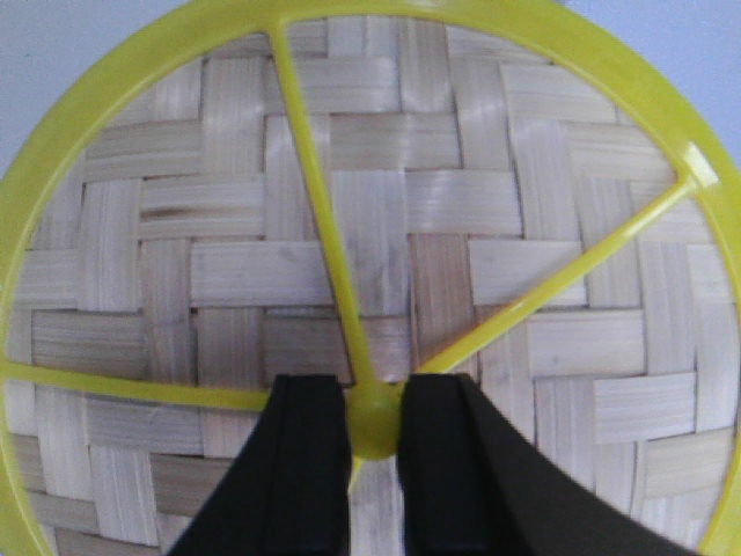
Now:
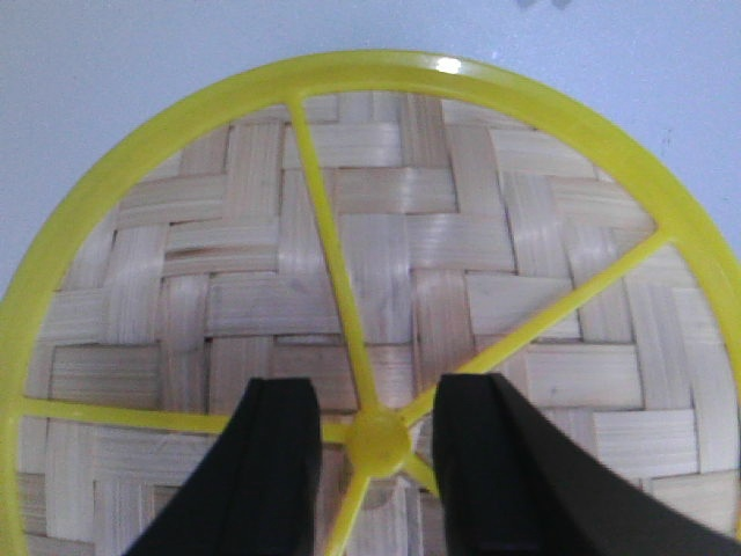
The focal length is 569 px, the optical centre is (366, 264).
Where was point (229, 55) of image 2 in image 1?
hidden
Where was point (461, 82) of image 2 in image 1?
moved
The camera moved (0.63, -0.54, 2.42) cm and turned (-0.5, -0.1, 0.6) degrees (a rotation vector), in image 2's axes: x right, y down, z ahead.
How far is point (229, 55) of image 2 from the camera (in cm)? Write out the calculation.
Match in image 1: hidden, so can't triangulate
Depth by eye ~ 33.7 cm
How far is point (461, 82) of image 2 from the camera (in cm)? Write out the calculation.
Match in image 1: it moved, so can't triangulate
Depth by eye ~ 17.0 cm
